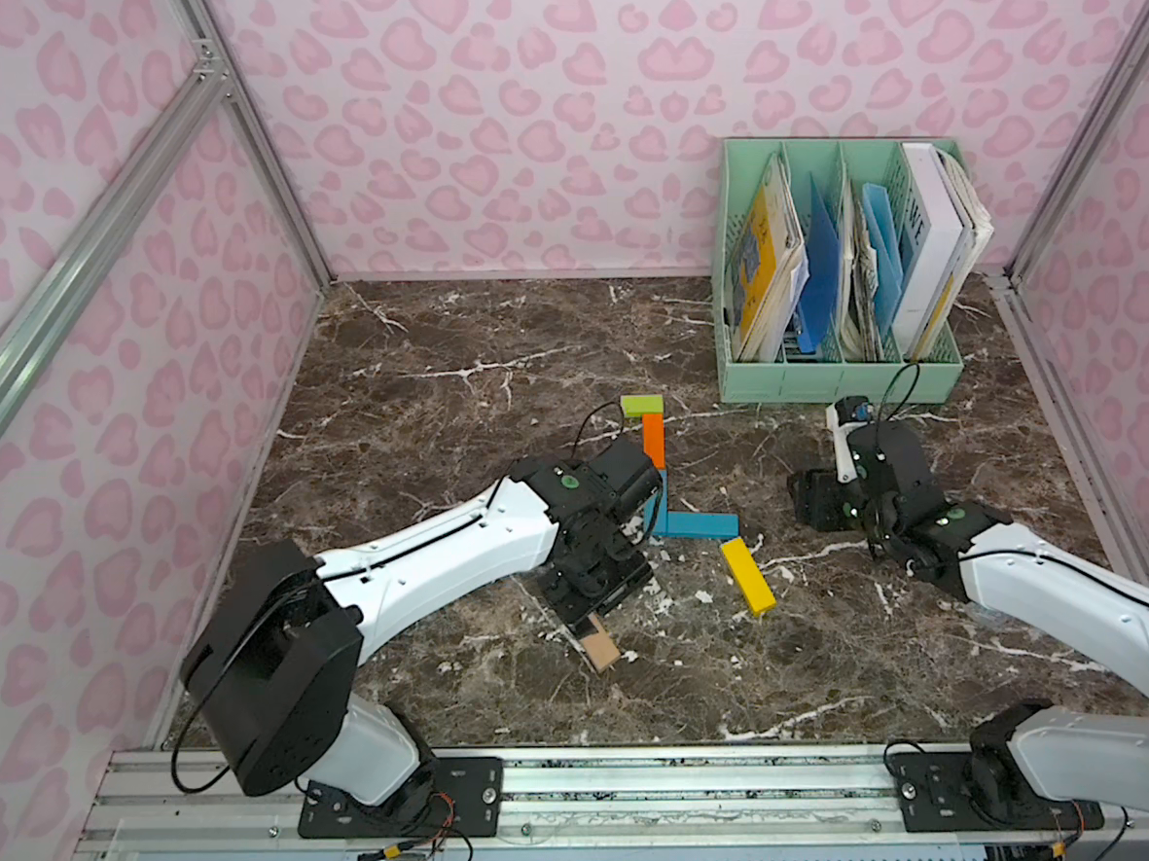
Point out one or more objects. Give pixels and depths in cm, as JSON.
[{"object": "white thick book", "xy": [942, 270], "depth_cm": 96.7}, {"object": "blue plastic folder", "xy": [815, 330], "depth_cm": 114.4}, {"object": "thin booklets right compartment", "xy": [950, 299], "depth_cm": 99.2}, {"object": "stack of magazines", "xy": [858, 330], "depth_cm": 102.8}, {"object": "mint green file organizer", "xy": [840, 271], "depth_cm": 95.8}, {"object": "white printed paper document", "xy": [767, 295], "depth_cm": 97.8}]
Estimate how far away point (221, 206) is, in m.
0.995
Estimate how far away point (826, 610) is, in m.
0.876
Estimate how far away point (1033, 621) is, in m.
0.562
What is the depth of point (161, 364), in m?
0.877
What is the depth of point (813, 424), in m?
1.044
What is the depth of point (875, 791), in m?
0.762
